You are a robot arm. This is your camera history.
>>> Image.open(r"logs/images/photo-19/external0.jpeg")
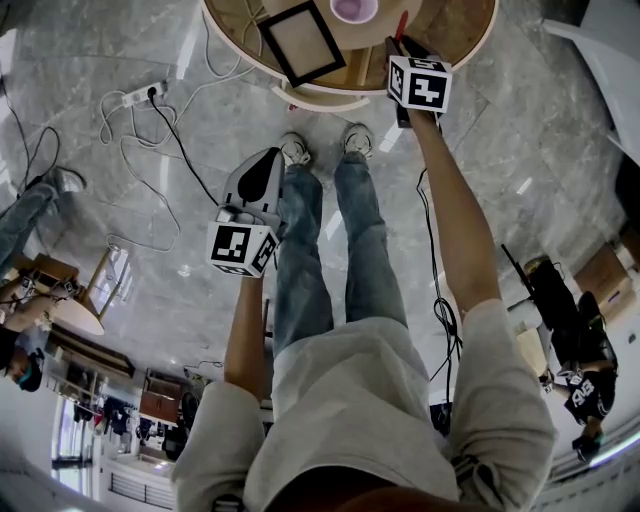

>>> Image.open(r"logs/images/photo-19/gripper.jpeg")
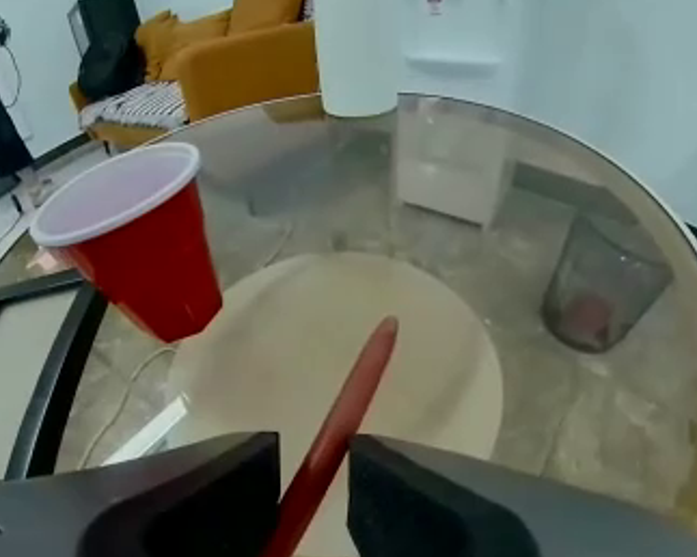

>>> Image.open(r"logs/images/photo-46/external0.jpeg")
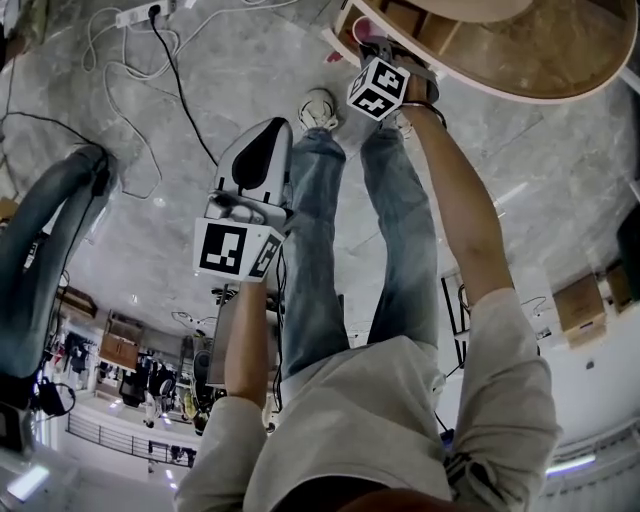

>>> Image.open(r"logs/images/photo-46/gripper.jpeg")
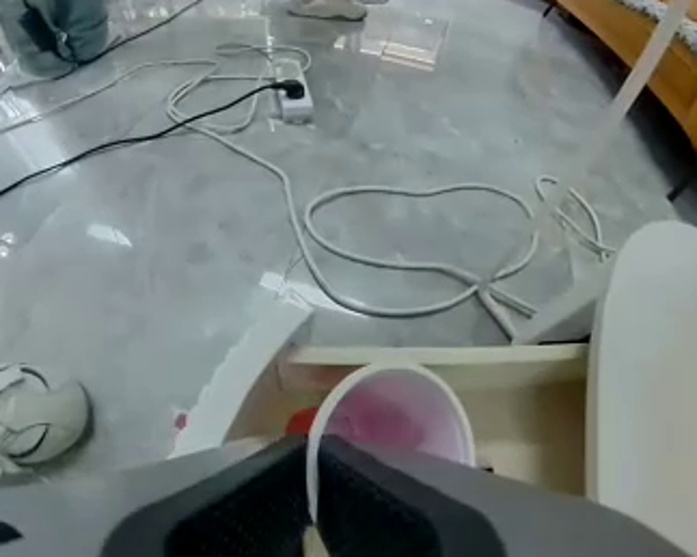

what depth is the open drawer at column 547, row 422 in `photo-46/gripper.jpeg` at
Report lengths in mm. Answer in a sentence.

The open drawer at column 547, row 422 in `photo-46/gripper.jpeg` is at a depth of 235 mm.

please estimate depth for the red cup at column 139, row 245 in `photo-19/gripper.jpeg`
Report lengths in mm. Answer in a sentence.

The picture puts the red cup at column 139, row 245 in `photo-19/gripper.jpeg` at a depth of 102 mm.

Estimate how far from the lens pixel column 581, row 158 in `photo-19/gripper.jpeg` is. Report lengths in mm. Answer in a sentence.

As far as I can tell, pixel column 581, row 158 in `photo-19/gripper.jpeg` is 276 mm from the camera.

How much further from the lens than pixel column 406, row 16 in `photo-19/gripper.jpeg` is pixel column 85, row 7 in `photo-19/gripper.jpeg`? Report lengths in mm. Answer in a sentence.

The difference in camera distance, pixel column 85, row 7 in `photo-19/gripper.jpeg` minus pixel column 406, row 16 in `photo-19/gripper.jpeg`, is 660 mm.

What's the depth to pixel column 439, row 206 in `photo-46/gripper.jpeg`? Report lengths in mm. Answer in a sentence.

The estimated depth of pixel column 439, row 206 in `photo-46/gripper.jpeg` from the camera is 484 mm.

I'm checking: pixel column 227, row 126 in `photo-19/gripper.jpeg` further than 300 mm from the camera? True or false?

true

